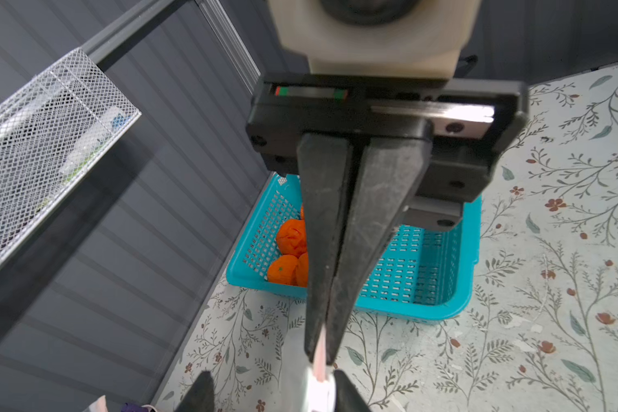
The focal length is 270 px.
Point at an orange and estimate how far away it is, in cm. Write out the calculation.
Position in the image: (292, 236)
Edge pixels: (291, 219), (291, 254)
Span in the image = 254 − 219 = 35 px
Actual span ≈ 6.1 cm
Depth = focal length × actual span ÷ span in the image = 270 × 6.1 ÷ 35 = 47.1 cm
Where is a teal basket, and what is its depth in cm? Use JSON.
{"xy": [420, 282], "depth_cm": 38.8}
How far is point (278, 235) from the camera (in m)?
0.52
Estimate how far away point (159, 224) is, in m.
0.59
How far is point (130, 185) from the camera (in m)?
0.54
